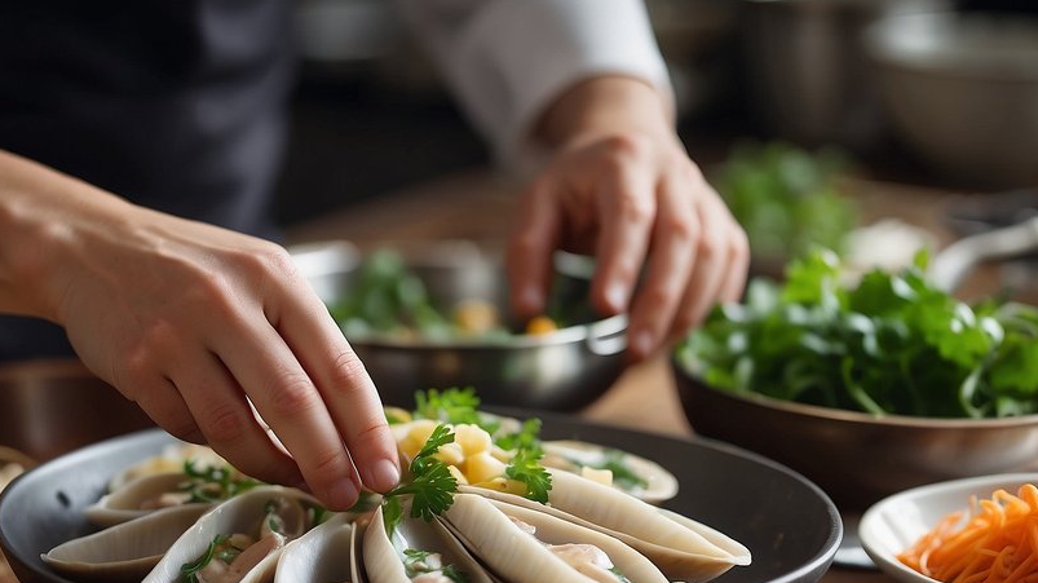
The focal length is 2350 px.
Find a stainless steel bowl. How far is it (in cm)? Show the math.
Location: (480, 358)
Endpoints: (297, 266), (617, 374)
Apparent span = sqrt((617 - 297)^2 + (374 - 266)^2) = 338 px
True span: about 15.6 cm
Distance from the camera = focal length * true span / apparent span = 2350 * 15.6 / 338 = 108.5 cm
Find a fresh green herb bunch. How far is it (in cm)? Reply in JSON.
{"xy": [880, 345], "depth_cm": 102.0}
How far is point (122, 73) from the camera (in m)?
1.237
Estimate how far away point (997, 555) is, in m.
0.866
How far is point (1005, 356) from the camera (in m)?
1.006
